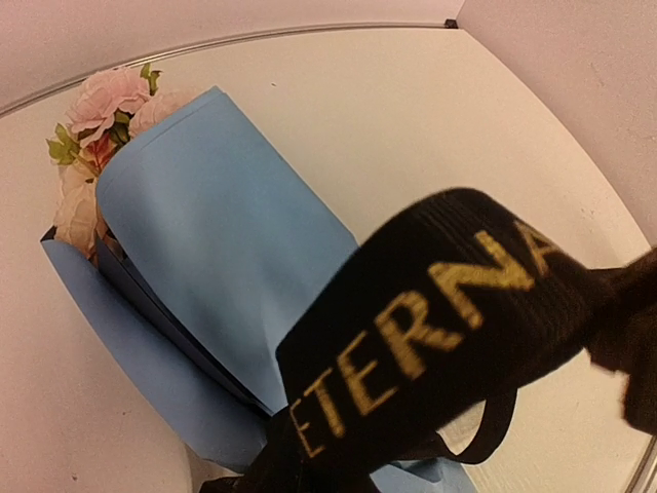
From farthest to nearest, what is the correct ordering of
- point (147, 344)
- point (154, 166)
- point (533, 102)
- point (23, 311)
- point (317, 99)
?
1. point (533, 102)
2. point (317, 99)
3. point (23, 311)
4. point (147, 344)
5. point (154, 166)

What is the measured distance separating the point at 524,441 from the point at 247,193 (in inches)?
11.43

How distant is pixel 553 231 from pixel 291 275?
36.0 centimetres

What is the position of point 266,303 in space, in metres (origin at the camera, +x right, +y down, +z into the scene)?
(-0.020, 0.024, 0.128)

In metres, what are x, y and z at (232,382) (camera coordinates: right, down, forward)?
(-0.036, 0.059, 0.135)

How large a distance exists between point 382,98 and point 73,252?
357 millimetres

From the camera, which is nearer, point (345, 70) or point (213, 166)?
point (213, 166)

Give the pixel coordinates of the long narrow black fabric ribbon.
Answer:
(431, 319)

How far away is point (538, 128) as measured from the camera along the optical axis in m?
0.457

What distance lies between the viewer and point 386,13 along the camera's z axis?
528 millimetres

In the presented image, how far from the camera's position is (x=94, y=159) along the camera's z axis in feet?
0.673

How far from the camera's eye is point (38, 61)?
283mm

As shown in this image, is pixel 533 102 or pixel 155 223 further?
pixel 533 102

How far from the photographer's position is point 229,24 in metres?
0.407

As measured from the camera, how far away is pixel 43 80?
0.999 feet

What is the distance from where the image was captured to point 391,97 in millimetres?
395

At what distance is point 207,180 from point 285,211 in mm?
35

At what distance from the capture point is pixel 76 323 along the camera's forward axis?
7.96 inches
